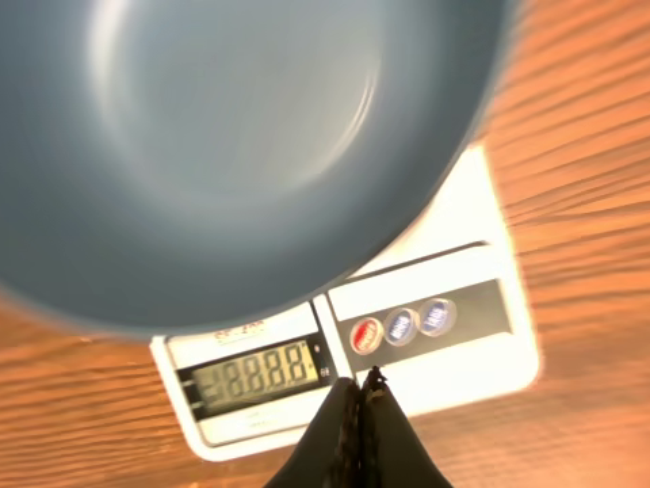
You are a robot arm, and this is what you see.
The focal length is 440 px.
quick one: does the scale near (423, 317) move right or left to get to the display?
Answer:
left
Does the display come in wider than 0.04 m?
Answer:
no
